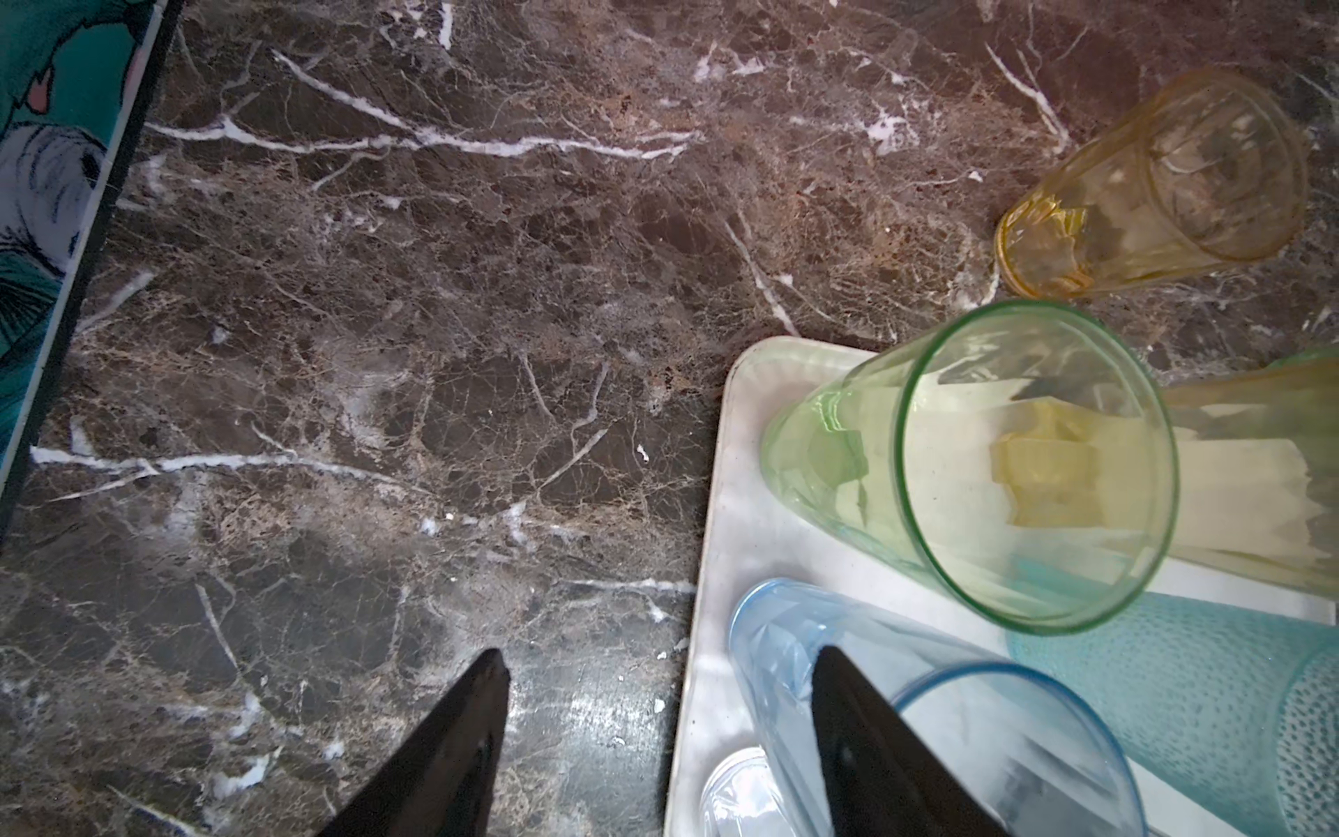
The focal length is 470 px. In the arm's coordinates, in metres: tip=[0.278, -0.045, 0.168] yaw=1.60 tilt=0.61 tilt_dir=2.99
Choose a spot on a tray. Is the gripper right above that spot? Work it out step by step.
Tray: at (760, 542)
Where the gripper would land: (616, 549)
Offset right in the image ≈ 0.078 m
Offset up in the image ≈ 0.002 m
Image right, in the arm's axes = (cos(yaw), sin(yaw)) = (cos(1.60), sin(1.60)) = (-0.029, 1.000)
Image up, in the arm's axes = (-sin(yaw), cos(yaw)) = (-1.000, -0.029)
Move = offset right × image right + offset up × image up = 0.078 × (-0.029, 1.000) + 0.002 × (-1.000, -0.029) = (-0.004, 0.078) m
Goal = tip + move = (0.278, -0.045) + (-0.004, 0.078) = (0.274, 0.033) m
Distance to move = √((-0.004)² + 0.078²) = 0.078 m
Lined up (within 0.02 m)? 0.078 ≥ 0.02, so no
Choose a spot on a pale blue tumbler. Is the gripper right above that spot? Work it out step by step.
Pale blue tumbler: at (1211, 684)
Where the gripper would land: (616, 549)
Offset right in the image ≈ 0.215 m
Offset up in the image ≈ -0.037 m
Image right, in the arm's axes = (cos(yaw), sin(yaw)) = (cos(1.60), sin(1.60)) = (-0.029, 1.000)
Image up, in the arm's axes = (-sin(yaw), cos(yaw)) = (-1.000, -0.029)
Move = offset right × image right + offset up × image up = 0.215 × (-0.029, 1.000) + (-0.037) × (-1.000, -0.029) = (0.031, 0.216) m
Goal = tip + move = (0.278, -0.045) + (0.031, 0.216) = (0.309, 0.171) m
Distance to move = √(0.031² + 0.216²) = 0.218 m
Lined up (within 0.02 m)? 0.218 ≥ 0.02, so no
